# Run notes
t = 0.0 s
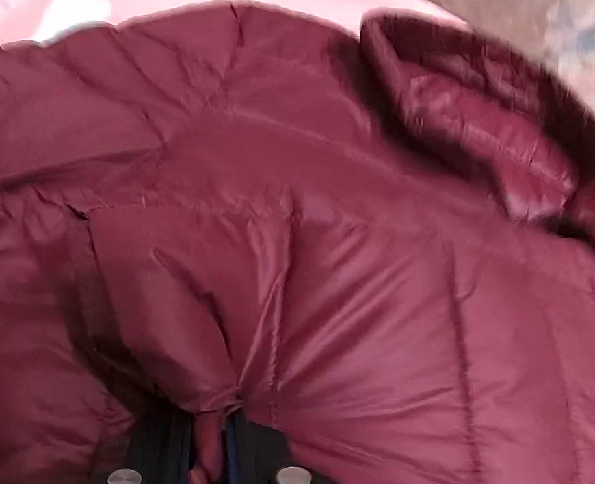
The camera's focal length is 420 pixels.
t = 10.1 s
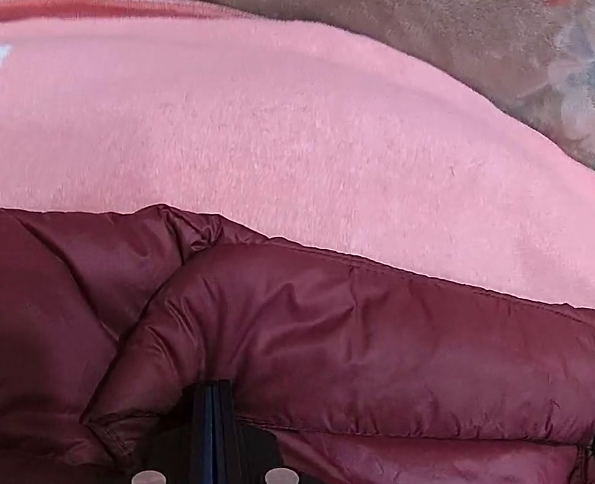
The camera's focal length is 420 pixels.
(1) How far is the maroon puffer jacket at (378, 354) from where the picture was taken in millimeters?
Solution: 113 mm.
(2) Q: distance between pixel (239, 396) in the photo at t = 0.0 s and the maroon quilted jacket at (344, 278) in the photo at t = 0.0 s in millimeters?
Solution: About 57 mm, straight-line.
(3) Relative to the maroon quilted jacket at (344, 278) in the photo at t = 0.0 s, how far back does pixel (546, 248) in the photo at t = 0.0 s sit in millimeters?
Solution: Roughly 70 mm farther from the camera.
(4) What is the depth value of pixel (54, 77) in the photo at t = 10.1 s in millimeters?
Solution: Estimated at 159 mm.
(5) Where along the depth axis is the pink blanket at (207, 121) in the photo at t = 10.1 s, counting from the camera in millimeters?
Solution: I'd say 162 mm.
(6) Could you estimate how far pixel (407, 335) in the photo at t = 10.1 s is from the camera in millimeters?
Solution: Approximately 117 mm.
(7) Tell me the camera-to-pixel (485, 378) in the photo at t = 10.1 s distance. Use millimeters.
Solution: About 116 mm.
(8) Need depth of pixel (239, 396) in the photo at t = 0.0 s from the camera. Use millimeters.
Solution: About 108 mm from the camera.
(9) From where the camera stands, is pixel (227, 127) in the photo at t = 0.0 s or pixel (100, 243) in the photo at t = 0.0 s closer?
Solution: Pixel (100, 243) in the photo at t = 0.0 s is nearer.
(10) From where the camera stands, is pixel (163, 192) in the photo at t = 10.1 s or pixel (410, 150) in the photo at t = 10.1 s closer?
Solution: Going with pixel (163, 192) in the photo at t = 10.1 s.
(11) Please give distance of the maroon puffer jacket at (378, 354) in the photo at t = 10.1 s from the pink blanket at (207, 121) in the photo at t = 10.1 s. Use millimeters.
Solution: Just about 109 mm.
